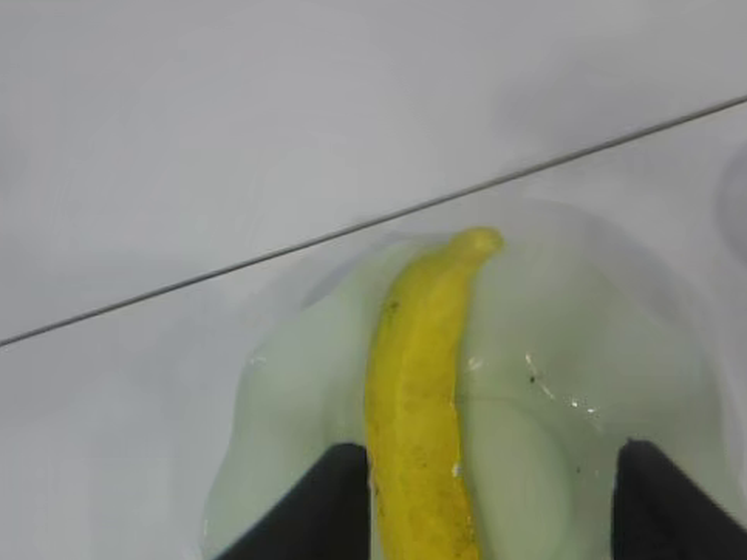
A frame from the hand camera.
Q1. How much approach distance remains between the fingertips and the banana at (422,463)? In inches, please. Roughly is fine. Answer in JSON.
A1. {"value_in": 7}

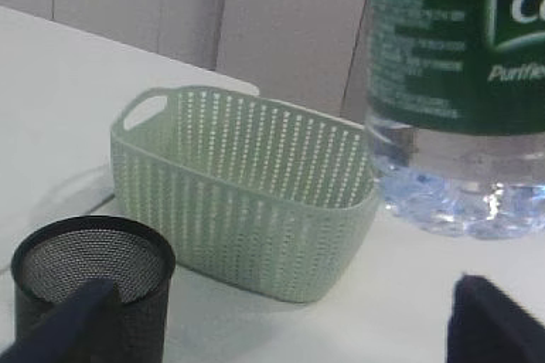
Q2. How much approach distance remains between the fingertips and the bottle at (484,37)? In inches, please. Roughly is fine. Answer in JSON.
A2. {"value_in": 2}

